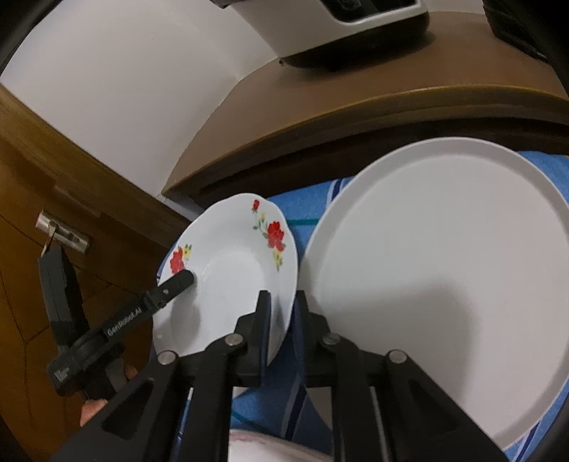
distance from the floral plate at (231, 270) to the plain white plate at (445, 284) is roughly 16.4 centimetres
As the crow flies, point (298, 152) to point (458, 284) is 16.4 centimetres.
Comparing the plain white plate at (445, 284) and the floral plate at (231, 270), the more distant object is the floral plate.
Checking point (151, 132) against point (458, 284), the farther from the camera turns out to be point (151, 132).
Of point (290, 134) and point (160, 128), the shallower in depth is point (290, 134).
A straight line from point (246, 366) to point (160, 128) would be 40.4 centimetres long.
